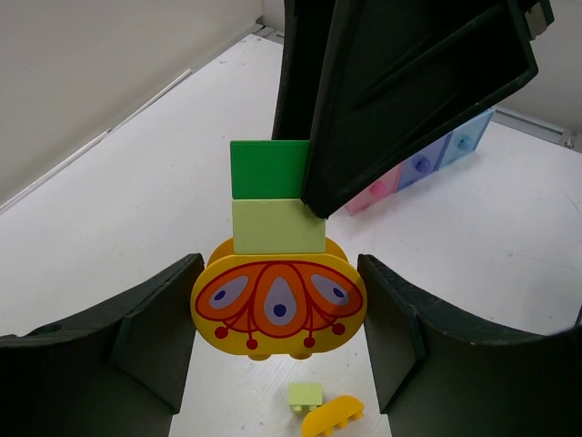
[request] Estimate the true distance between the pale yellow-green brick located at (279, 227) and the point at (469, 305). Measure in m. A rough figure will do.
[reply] 0.36
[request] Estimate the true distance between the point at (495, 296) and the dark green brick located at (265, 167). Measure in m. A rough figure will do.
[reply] 0.39
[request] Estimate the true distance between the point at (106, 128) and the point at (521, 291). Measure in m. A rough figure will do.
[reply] 0.67
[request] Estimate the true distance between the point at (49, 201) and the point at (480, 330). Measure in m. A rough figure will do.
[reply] 0.61
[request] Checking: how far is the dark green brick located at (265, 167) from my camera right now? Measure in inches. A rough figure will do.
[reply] 5
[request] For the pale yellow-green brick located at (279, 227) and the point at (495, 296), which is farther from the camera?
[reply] point at (495, 296)
